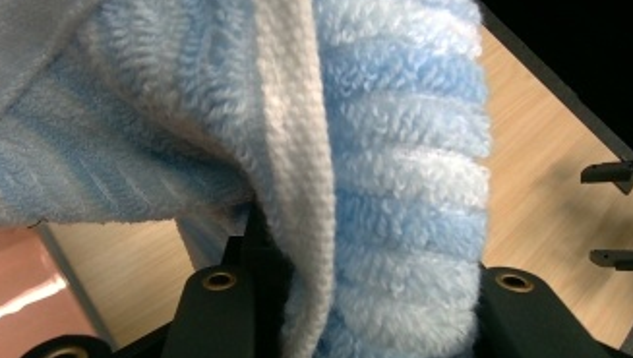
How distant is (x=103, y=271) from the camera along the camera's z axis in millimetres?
283

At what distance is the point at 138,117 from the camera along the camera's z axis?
81 millimetres

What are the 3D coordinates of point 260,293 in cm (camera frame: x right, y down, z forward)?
(-1.0, 2.1, 7.7)

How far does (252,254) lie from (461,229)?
3.6 centimetres

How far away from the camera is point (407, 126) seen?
0.065 m

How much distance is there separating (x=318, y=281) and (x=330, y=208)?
0.041 ft

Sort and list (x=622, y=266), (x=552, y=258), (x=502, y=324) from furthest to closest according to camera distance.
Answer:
(x=552, y=258) → (x=622, y=266) → (x=502, y=324)

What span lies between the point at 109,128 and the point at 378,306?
0.062 m

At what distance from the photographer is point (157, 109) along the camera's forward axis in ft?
0.244

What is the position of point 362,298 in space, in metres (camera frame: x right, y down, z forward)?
(0.007, 0.019, 0.067)

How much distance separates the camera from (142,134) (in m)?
0.084

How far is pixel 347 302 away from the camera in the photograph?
68mm

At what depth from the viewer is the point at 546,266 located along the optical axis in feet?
1.289

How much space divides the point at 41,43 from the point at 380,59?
0.062 metres

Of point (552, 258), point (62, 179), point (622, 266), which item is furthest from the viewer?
point (552, 258)

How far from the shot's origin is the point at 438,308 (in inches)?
2.56

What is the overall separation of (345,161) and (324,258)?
0.052 feet

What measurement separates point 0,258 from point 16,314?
0.128ft

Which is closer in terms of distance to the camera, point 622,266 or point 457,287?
point 457,287

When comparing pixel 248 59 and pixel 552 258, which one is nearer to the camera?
pixel 248 59

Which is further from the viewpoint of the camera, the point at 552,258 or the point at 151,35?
the point at 552,258

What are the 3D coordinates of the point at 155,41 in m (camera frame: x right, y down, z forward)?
(-0.027, -0.023, 0.070)

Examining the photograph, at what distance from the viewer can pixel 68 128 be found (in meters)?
0.084
